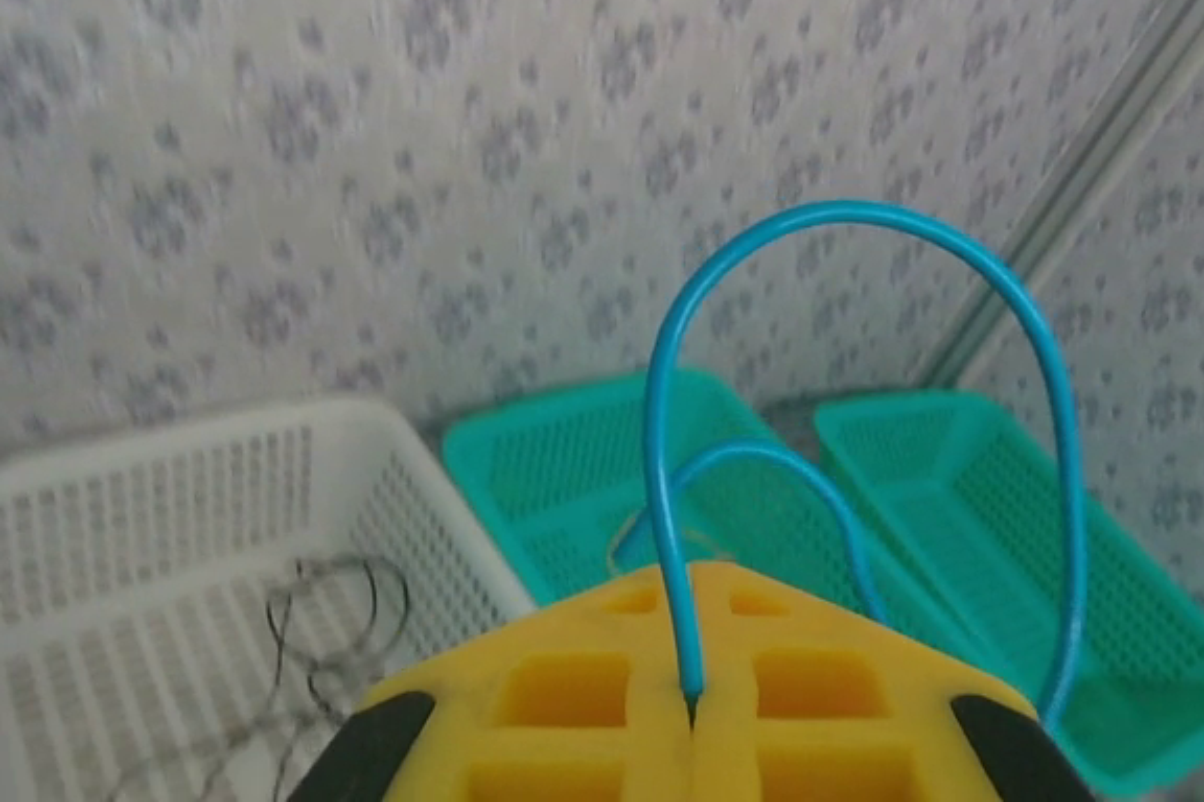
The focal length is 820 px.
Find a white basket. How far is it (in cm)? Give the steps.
Location: (147, 541)
Edges: (147, 432), (265, 697)
Size in the image = sqrt((265 - 147)^2 + (697 - 432)^2) = 290 px
Actual size: about 16.6 cm
Distance from the camera = focal length * actual size / size in the image = 820 * 16.6 / 290 = 46.9 cm
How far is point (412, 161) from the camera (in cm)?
46.9
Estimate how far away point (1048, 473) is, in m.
0.79
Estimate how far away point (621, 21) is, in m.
0.47
